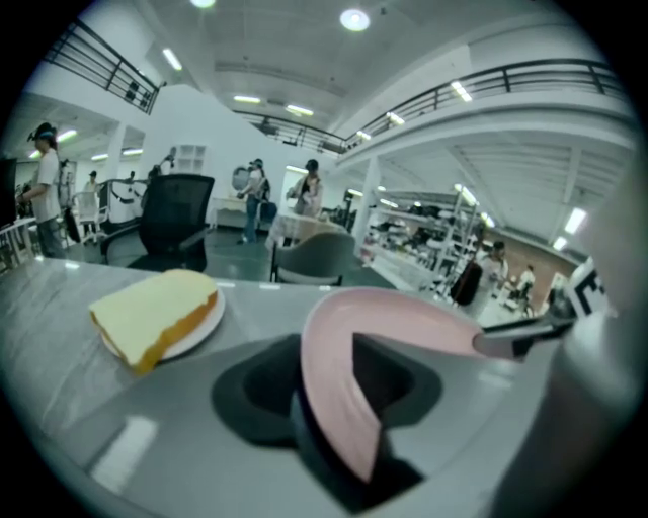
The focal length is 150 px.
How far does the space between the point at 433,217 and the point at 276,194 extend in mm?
3325

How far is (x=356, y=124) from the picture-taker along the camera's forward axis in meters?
4.938

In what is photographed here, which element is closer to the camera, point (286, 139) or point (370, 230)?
point (370, 230)

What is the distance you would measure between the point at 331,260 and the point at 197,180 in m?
0.970

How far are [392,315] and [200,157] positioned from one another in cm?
411.5

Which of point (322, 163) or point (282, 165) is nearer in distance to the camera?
point (282, 165)

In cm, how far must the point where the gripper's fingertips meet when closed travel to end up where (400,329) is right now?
9.2

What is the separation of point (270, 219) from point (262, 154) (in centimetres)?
156.3

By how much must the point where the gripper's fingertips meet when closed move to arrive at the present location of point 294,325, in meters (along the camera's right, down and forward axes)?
(-0.046, 0.026, 0.064)

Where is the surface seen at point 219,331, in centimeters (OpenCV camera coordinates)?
(-11.3, 7.6, 13.4)

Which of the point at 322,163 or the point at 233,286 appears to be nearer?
the point at 233,286

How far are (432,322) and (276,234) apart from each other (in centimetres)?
142.3

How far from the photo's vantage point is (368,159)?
10.398 ft

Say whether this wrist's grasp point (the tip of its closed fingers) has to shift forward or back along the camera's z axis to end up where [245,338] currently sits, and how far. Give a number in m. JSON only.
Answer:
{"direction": "forward", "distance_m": 0.027}

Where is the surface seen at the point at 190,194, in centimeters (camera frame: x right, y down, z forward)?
(-82.0, -40.0, 70.6)

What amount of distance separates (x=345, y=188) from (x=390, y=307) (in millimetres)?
6931

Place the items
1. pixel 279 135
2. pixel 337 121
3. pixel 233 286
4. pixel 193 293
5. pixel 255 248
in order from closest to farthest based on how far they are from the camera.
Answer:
pixel 193 293
pixel 233 286
pixel 255 248
pixel 279 135
pixel 337 121

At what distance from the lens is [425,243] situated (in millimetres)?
1946

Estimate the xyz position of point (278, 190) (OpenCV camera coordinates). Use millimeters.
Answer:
(-1142, -1712, 3464)

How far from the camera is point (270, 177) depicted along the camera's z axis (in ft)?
10.693

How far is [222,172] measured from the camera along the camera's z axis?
2.689 m

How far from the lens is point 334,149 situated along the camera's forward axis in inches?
190.08

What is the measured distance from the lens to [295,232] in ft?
4.783

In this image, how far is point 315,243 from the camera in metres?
0.686

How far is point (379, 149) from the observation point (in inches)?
106.79

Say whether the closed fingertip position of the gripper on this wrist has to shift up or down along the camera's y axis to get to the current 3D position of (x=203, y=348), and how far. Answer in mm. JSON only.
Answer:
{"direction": "down", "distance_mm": 30}

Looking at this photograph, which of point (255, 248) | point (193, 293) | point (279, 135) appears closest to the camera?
point (193, 293)
